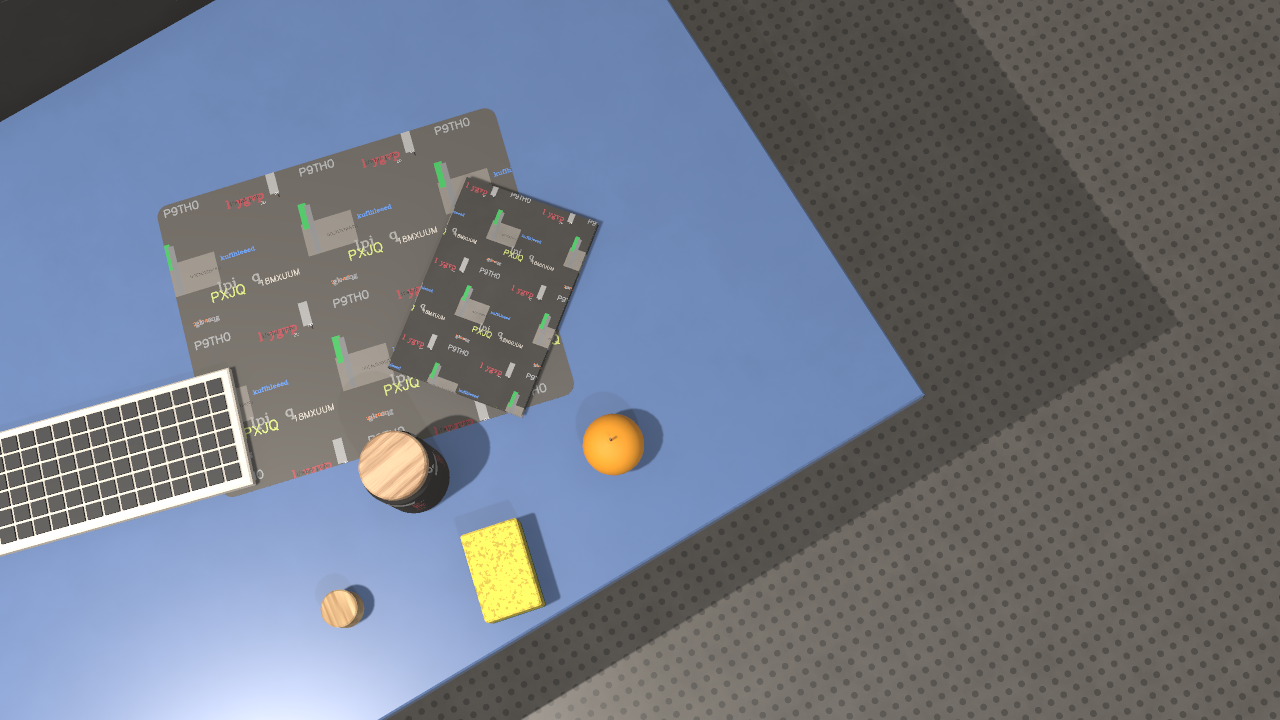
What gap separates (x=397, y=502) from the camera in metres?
1.454

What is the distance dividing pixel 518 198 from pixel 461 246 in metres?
0.081

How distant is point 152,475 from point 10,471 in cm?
15.7

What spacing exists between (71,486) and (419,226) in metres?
0.459

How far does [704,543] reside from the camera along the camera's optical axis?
91.41 inches

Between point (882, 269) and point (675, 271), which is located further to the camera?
point (882, 269)

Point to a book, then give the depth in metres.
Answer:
[493, 296], 1.576 metres

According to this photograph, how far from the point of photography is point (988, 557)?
7.507 feet

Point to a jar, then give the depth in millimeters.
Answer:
(404,471), 1441 millimeters

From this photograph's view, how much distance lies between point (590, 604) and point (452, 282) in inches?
34.53

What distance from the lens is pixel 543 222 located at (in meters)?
1.590

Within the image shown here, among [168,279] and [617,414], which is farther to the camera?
[168,279]

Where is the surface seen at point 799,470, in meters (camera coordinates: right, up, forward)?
(0.167, -0.115, 1.536)

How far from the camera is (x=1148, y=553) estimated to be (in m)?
2.273

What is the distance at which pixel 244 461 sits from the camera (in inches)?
61.12

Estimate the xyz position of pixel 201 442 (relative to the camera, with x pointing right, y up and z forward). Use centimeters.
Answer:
(-46.4, -8.7, 155.7)

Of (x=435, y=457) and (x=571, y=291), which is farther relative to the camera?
(x=571, y=291)

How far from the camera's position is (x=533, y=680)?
229.5 centimetres

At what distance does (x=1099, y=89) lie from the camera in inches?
95.81
